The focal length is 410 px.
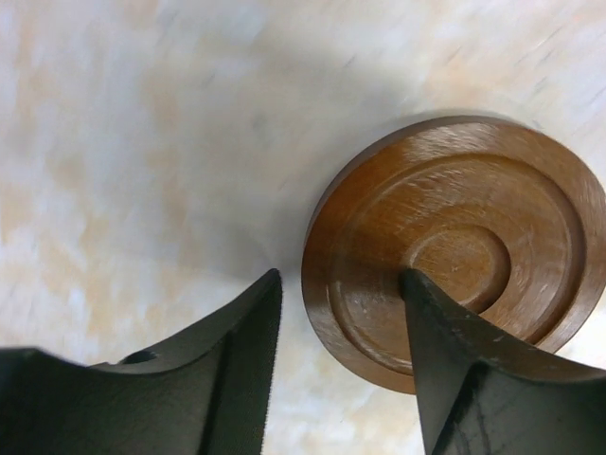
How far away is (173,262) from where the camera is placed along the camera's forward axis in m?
0.154

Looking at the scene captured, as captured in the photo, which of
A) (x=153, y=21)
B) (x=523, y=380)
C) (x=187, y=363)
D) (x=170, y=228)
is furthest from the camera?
(x=170, y=228)

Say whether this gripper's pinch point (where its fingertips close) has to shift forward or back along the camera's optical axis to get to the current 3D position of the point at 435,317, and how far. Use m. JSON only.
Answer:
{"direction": "back", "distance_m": 0.051}

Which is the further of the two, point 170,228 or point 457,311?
point 170,228

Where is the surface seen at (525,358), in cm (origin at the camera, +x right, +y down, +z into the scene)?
(3.9, 2.3, 6.8)

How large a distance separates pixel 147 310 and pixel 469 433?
0.129 meters

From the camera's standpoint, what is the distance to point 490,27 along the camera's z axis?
11.6 cm

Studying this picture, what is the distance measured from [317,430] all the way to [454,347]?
13.0cm

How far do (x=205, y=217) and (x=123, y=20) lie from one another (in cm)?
6.4

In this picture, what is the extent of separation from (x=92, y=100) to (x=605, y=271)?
0.600ft

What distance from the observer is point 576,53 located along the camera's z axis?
0.117 metres

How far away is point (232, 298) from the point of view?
15.9 cm

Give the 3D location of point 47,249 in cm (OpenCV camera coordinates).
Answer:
(-9.1, 0.8, 15.5)

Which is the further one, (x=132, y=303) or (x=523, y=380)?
(x=132, y=303)

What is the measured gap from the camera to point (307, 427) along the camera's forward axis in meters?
0.185

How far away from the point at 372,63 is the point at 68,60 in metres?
0.091

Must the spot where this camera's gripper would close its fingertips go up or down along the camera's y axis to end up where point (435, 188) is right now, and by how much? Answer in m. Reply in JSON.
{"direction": "up", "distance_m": 0.032}

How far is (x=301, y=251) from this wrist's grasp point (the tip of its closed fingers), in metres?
0.018

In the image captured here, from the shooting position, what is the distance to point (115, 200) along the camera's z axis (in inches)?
5.73

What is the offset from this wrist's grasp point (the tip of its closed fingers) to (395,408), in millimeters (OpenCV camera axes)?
(27, 61, 30)

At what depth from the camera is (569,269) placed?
13.7cm

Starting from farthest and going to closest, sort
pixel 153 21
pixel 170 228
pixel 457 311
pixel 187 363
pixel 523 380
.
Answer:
pixel 170 228 > pixel 153 21 > pixel 457 311 > pixel 187 363 > pixel 523 380

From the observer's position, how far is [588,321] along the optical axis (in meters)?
0.156

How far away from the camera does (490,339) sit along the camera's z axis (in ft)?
0.266

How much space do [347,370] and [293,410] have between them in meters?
0.039

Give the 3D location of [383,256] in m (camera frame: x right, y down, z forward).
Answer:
(0.028, 0.010, 0.141)

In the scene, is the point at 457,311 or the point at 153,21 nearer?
the point at 457,311
